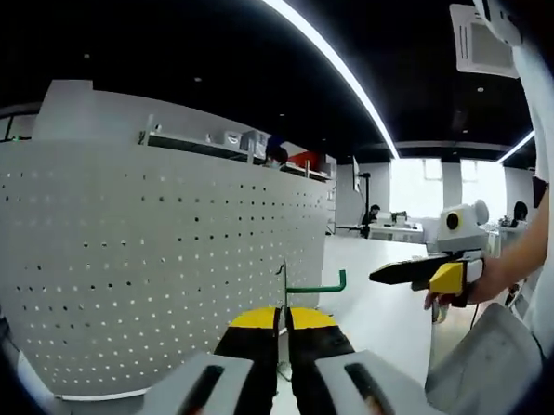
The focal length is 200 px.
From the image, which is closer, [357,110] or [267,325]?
[267,325]

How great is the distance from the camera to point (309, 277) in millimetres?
480

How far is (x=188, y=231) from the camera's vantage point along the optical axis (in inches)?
9.62

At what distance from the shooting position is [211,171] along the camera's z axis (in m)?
0.267

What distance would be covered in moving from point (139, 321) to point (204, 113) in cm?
323.4

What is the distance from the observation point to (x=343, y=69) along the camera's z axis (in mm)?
1658

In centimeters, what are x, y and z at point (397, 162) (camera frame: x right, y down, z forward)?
(347.9, -135.3, 483.1)

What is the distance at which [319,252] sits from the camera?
0.513 m

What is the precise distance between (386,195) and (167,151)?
5.710 m

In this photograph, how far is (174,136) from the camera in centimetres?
194.5

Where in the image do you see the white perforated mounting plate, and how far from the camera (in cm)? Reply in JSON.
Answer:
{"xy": [165, 267], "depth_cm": 21.8}

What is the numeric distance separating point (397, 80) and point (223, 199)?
316.3cm

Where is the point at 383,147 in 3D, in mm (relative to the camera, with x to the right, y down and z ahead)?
(2820, -1633, 4516)

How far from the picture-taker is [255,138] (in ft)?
9.185

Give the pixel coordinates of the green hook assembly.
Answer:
[301, 289]

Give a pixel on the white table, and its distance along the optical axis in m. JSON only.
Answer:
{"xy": [379, 313], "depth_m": 0.466}

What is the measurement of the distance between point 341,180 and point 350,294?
5.262 m

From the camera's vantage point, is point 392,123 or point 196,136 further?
point 392,123

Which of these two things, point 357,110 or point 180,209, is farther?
point 357,110

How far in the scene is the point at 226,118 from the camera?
3089 millimetres
